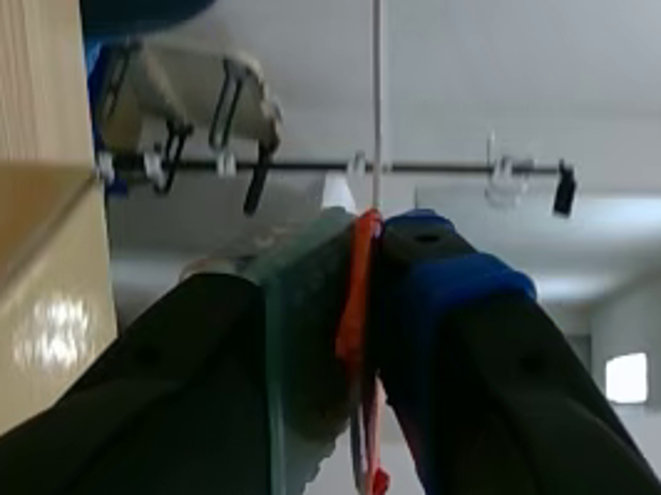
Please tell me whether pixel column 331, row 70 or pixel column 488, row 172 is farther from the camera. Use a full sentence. Of the two, pixel column 331, row 70 and pixel column 488, row 172, the farther is pixel column 331, row 70.
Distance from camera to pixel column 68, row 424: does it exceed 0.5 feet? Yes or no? no
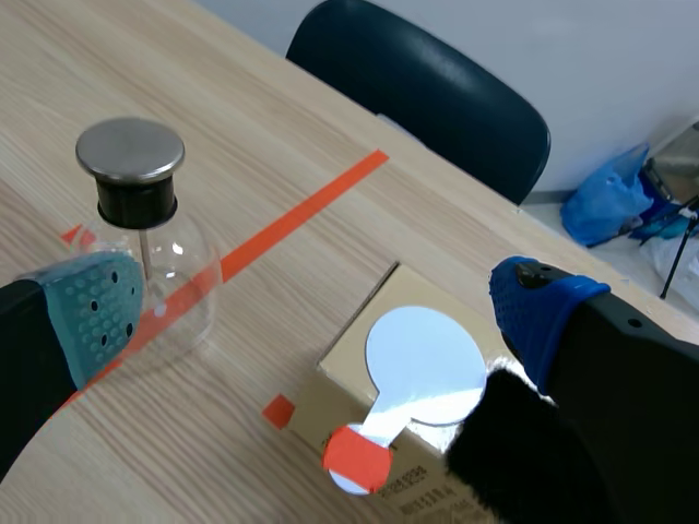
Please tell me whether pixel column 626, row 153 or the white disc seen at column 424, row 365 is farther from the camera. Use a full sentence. Of the two, pixel column 626, row 153 and the white disc seen at column 424, row 365, the farther is pixel column 626, row 153.
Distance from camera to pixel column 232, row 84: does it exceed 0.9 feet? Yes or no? yes
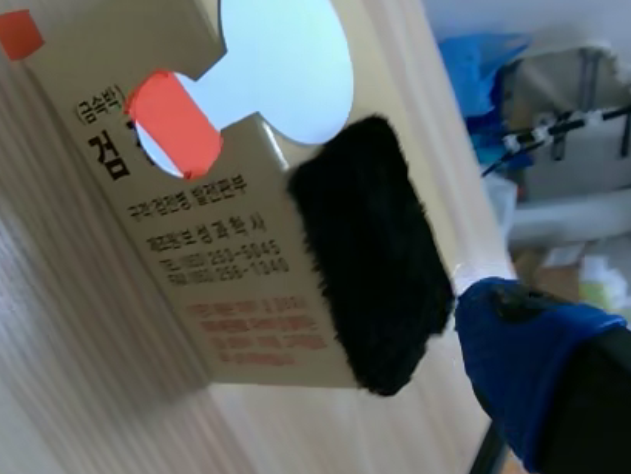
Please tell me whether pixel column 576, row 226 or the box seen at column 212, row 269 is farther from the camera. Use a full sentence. Of the two, pixel column 576, row 226 and the box seen at column 212, row 269, the farther is pixel column 576, row 226.
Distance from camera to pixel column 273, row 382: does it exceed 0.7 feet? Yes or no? yes
